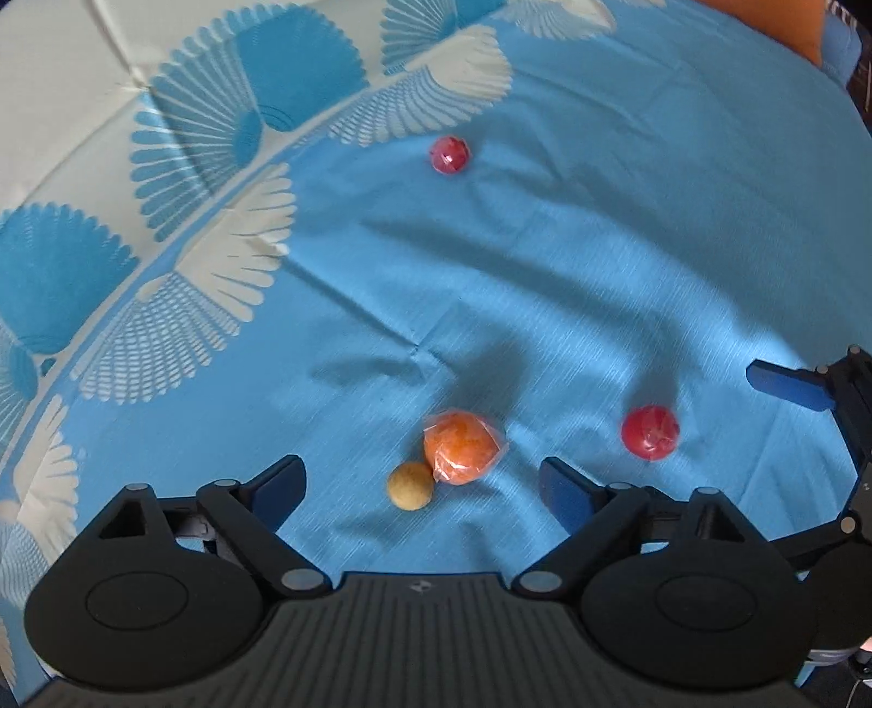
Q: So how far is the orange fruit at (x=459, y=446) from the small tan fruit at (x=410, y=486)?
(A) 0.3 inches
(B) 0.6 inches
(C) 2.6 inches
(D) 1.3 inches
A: D
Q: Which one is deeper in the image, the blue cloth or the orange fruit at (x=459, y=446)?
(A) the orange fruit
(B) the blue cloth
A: B
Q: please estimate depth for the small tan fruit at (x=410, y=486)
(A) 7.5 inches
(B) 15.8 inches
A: A
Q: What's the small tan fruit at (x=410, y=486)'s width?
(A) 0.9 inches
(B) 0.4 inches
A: A
